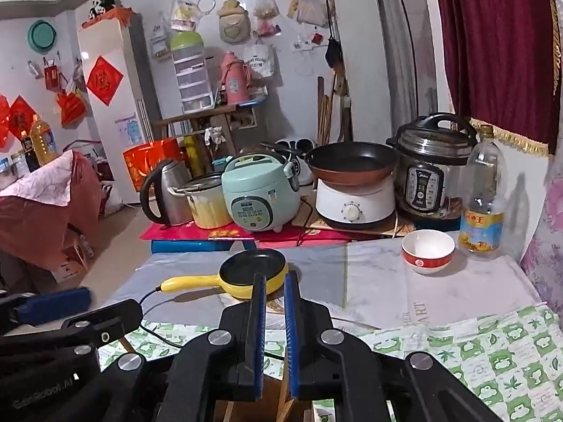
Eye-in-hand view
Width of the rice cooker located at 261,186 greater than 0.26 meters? Nope
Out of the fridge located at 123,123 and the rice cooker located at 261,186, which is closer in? The rice cooker
